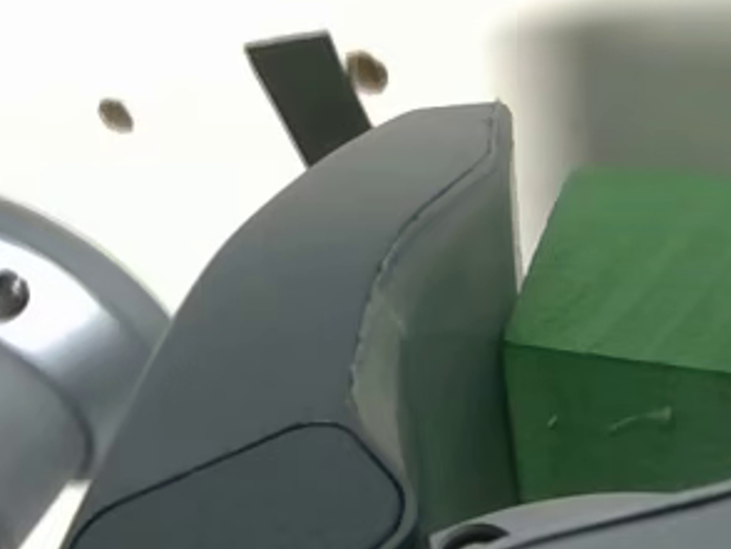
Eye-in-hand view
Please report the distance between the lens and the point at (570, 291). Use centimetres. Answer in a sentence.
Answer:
The camera is 12.0 centimeters from the point at (570, 291).
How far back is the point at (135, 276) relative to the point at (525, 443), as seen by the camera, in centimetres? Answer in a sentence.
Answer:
It's 13.1 centimeters farther away.
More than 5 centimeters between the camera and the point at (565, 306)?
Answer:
Yep.
